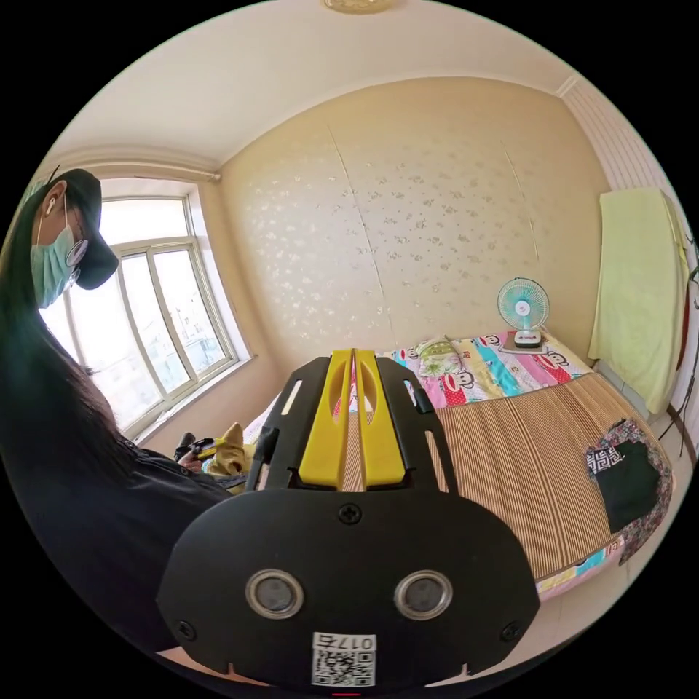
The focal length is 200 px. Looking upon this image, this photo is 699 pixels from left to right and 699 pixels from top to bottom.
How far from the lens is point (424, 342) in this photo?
70.64 inches

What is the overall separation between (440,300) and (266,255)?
1800mm

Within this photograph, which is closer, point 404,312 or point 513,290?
point 513,290

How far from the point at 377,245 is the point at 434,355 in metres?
1.058

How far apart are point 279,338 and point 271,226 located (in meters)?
1.240

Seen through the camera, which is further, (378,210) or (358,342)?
(358,342)

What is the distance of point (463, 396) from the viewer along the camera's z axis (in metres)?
1.106

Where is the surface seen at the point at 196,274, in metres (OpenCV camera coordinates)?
(-1.632, -0.860, 1.720)

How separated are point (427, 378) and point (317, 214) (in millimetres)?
1724

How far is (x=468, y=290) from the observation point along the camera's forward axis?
1554mm

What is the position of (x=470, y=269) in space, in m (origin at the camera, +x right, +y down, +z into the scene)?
(1.043, -0.734, 1.481)

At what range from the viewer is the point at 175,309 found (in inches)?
59.64

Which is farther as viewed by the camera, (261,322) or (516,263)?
(261,322)

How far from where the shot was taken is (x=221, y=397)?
1718 millimetres

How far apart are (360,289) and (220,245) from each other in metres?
1.632

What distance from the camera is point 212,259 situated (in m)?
1.724

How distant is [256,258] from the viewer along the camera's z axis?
6.415ft

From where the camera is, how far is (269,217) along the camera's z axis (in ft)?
5.661

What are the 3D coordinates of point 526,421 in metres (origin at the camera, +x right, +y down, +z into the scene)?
(0.879, 0.327, 0.750)

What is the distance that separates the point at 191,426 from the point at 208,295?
1.335 metres

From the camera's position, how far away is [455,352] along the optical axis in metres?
1.497
